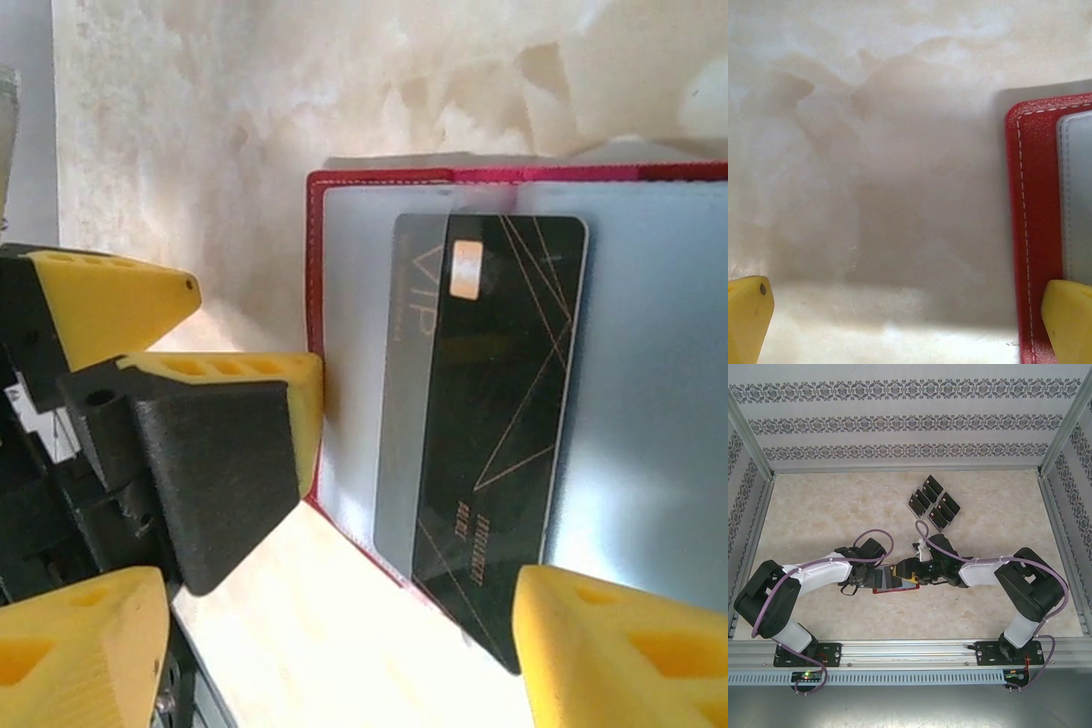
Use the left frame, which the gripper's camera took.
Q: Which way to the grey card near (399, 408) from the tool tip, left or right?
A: right
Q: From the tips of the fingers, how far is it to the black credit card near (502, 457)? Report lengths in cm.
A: approx. 4.5 centimetres
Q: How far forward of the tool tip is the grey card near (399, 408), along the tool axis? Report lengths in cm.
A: approx. 5.9 centimetres
